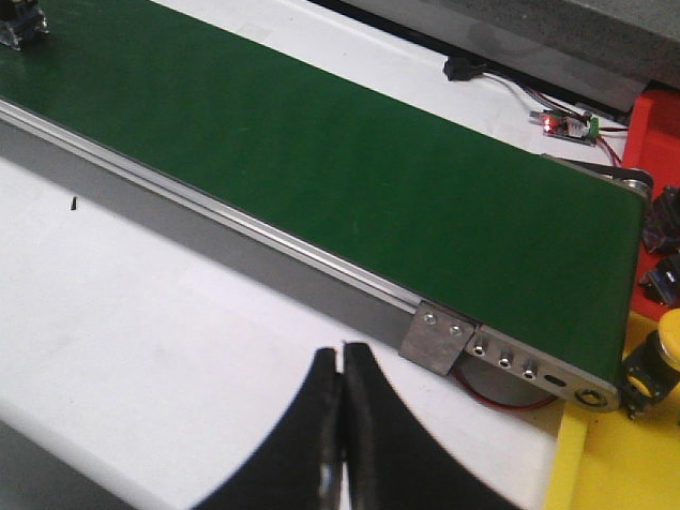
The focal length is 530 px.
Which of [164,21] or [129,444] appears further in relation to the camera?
[164,21]

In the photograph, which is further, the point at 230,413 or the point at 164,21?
the point at 164,21

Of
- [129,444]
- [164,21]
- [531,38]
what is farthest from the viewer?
[531,38]

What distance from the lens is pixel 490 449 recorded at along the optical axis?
1.054 feet

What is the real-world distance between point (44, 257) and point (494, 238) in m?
0.30

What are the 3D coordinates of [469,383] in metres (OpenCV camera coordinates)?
(0.083, 0.082, 0.340)

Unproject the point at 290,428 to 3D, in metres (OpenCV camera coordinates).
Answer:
(-0.007, 0.026, 0.081)

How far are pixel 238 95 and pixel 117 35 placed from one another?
0.363ft

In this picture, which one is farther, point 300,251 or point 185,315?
point 185,315

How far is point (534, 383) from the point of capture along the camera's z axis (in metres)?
0.29

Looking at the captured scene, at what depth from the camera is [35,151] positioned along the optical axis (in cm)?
41.0

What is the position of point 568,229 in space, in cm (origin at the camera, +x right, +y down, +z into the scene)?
(14.3, -1.6, 33.4)

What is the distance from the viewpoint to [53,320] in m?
0.34

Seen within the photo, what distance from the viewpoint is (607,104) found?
0.51m

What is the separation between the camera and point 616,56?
18.21 inches

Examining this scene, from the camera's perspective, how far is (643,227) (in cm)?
34.6

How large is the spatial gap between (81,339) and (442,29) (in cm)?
43.8

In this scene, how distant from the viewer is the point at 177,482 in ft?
0.96

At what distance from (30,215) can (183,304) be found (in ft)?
0.44

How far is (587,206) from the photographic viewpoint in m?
0.35

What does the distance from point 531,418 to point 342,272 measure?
152 mm

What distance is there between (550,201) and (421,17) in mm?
287

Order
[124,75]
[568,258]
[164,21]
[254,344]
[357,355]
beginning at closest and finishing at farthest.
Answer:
[357,355] → [568,258] → [254,344] → [124,75] → [164,21]
